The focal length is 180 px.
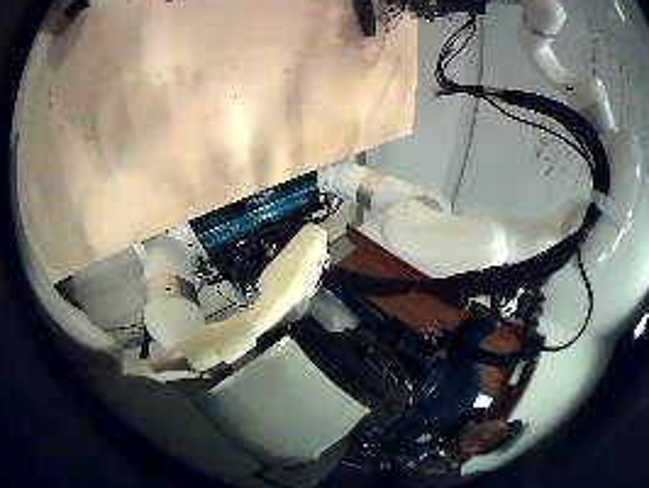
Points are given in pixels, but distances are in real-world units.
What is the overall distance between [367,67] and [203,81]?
367 mm

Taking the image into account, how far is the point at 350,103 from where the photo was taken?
1.095ft

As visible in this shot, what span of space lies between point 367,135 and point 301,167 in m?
0.221

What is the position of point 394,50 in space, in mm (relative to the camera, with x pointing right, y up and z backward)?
(189, 507, -285)

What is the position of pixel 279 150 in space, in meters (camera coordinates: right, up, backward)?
(-0.090, 0.170, -0.314)

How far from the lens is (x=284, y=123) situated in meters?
0.284

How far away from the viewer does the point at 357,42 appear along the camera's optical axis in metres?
0.230

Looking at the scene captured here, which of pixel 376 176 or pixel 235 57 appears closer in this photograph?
pixel 235 57

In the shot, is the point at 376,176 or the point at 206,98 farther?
the point at 376,176

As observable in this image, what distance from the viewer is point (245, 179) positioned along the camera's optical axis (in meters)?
0.313

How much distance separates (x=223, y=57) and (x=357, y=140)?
36.4 centimetres

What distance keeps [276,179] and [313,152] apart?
0.100 m

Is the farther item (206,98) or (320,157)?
(320,157)

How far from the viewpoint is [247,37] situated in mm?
146

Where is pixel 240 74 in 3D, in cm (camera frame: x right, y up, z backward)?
(-14.1, 23.6, -18.5)

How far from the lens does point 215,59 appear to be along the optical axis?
0.495 ft

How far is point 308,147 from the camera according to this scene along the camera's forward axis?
0.348 m

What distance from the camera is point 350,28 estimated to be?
197 mm

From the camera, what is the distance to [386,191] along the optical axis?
14.19 inches

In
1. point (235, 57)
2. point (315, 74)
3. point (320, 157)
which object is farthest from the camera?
point (320, 157)

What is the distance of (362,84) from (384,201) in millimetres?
289

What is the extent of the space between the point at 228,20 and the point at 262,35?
0.063 metres

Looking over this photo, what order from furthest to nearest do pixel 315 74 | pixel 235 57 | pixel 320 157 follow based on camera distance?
pixel 320 157
pixel 315 74
pixel 235 57
